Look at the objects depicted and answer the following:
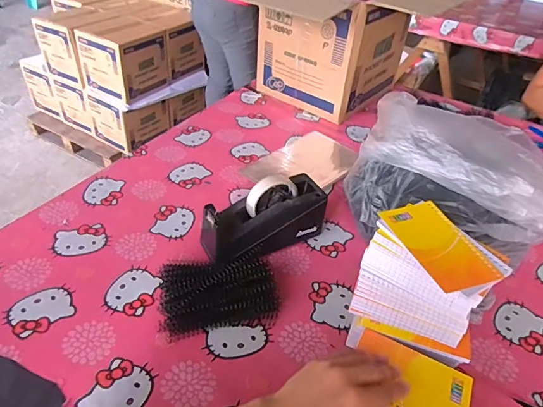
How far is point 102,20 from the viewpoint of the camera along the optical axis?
2210 millimetres

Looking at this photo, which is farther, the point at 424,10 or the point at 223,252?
the point at 424,10

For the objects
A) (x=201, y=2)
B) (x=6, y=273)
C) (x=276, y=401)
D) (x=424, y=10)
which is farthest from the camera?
(x=201, y=2)

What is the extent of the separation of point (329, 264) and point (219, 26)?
1.707 metres

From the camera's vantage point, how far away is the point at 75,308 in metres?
0.584

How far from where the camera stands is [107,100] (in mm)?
2162

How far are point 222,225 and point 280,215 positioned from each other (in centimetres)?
9.3

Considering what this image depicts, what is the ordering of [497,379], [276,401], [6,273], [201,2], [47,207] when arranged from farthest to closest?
1. [201,2]
2. [47,207]
3. [6,273]
4. [497,379]
5. [276,401]

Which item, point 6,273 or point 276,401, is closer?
point 276,401

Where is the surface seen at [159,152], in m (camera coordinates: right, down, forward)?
(-0.253, -0.115, 0.917)

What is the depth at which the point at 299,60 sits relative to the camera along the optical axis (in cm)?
104.7

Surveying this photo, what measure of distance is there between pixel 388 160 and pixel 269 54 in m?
0.596

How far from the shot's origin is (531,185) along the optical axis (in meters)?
0.554

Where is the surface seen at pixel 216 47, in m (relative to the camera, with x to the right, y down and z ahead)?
(-0.288, -0.822, 2.149)

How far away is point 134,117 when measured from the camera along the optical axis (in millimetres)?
2248

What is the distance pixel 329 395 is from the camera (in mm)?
384

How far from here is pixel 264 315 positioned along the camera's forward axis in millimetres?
591

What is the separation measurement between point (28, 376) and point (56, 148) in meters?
2.313

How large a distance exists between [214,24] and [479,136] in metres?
1.716

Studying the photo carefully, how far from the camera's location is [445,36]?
202.1 centimetres

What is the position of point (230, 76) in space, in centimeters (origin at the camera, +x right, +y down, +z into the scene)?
(-22.5, -69.9, 224.8)

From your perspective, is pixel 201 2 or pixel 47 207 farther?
pixel 201 2

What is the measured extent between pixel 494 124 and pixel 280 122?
1.636 ft
